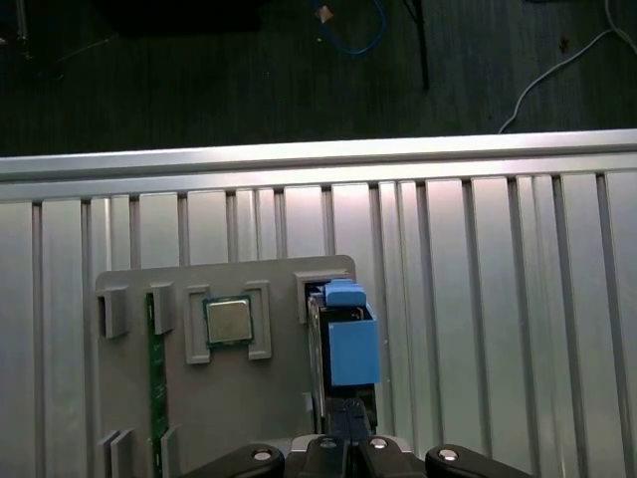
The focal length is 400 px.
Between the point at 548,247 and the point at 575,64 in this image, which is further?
the point at 575,64

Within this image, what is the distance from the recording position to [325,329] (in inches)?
6.49

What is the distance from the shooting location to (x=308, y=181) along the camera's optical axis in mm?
326

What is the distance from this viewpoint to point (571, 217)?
33.2 cm

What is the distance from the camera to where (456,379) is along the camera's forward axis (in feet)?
1.050

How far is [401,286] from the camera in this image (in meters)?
0.323

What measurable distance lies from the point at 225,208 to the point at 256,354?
0.118m

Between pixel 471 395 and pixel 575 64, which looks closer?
pixel 471 395

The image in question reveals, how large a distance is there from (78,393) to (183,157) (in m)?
0.204

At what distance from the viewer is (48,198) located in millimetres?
316

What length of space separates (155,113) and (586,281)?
1130mm

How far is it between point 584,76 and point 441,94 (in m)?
0.468

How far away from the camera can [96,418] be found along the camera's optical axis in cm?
30.5

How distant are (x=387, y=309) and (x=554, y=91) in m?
1.222

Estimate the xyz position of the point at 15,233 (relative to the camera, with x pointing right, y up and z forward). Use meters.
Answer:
(-0.244, 0.008, 0.313)

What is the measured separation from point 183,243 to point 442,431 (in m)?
0.260

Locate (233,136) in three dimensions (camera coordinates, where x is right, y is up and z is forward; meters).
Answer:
(-0.244, 0.304, 1.123)

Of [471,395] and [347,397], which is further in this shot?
[471,395]

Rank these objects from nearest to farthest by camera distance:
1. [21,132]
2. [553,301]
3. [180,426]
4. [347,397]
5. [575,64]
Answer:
[347,397] → [180,426] → [553,301] → [21,132] → [575,64]

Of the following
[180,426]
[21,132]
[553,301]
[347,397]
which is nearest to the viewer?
[347,397]

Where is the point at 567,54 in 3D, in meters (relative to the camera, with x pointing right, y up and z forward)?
(0.776, 0.589, 1.212)

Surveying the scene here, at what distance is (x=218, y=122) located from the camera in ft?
3.690

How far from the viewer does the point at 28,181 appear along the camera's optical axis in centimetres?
31.9
